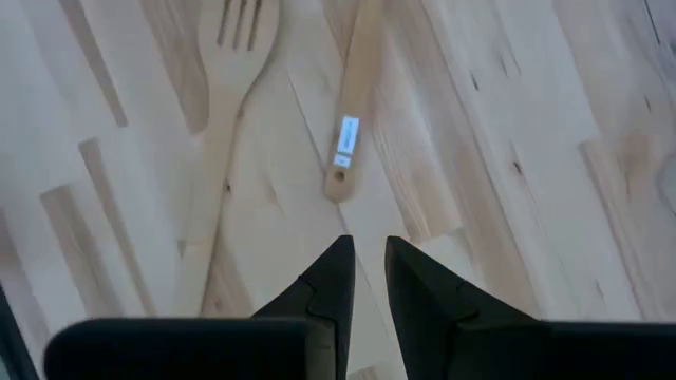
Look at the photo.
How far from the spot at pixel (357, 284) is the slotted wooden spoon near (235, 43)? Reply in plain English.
Straight-line distance, the slotted wooden spoon near (235, 43) to the spot at pixel (357, 284): 21.5 centimeters.
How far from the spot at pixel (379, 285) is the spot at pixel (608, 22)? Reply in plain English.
Straight-line distance, the spot at pixel (608, 22) to the spot at pixel (379, 285): 28.1 centimeters.
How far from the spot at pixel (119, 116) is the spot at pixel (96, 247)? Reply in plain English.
Straight-line distance, the spot at pixel (96, 247) to the spot at pixel (119, 116): 10.7 centimeters.
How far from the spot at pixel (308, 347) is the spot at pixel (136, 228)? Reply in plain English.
Straight-line distance, the spot at pixel (136, 228) to the spot at pixel (308, 347): 28.6 centimeters.
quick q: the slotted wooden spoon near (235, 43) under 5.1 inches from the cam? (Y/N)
N
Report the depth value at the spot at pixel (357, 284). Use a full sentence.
The spot at pixel (357, 284) appears at a camera distance of 27.7 centimeters.
